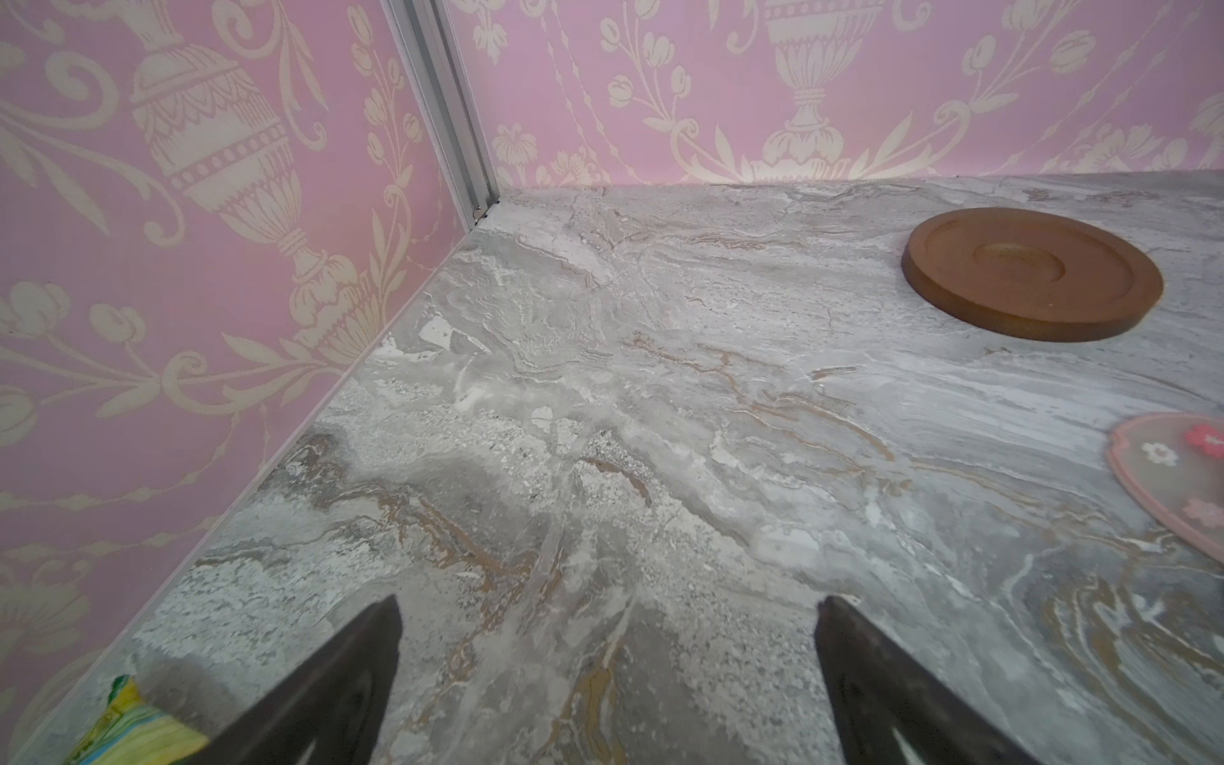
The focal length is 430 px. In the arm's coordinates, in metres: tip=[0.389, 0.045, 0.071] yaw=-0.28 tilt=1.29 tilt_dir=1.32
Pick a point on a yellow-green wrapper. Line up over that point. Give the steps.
Yellow-green wrapper: pixel (131, 721)
Where the gripper would land: (627, 692)
Offset right in the image ≈ -0.154 m
Offset up in the image ≈ -0.006 m
Image right, in the arm's axes = (cos(yaw), sin(yaw)) = (cos(-0.28), sin(-0.28)) = (0.961, -0.276)
Image up, in the arm's axes = (-sin(yaw), cos(yaw)) = (0.276, 0.961)
Move = offset right * image right + offset up * image up = -0.154 * (0.961, -0.276) + (-0.006) * (0.276, 0.961) = (-0.150, 0.037) m
Goal = tip + move = (0.389, 0.045) + (-0.150, 0.037) = (0.239, 0.082) m
Length of the move = sqrt((-0.150)^2 + 0.037^2) = 0.154 m
Lined up to begin with (within 0.02 m)? 0.154 >= 0.02, so no
